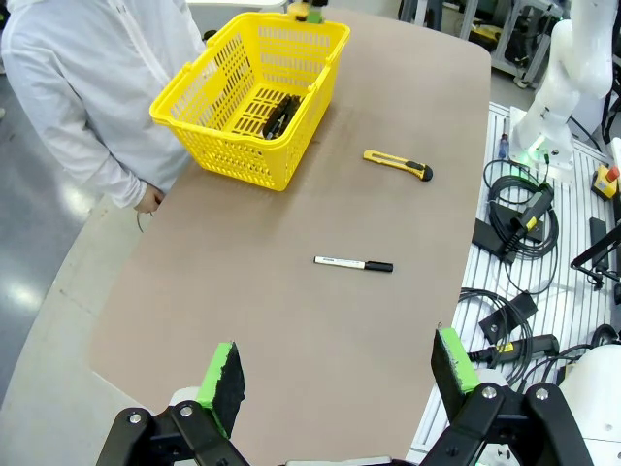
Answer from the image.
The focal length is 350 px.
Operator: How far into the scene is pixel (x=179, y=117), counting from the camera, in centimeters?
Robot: ~59 cm
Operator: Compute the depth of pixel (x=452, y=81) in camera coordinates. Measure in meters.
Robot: ~0.80 m
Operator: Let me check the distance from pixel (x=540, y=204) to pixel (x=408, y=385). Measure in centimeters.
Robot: ~57 cm
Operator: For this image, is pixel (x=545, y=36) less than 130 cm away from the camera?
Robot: no
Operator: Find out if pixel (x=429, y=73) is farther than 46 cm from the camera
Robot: yes
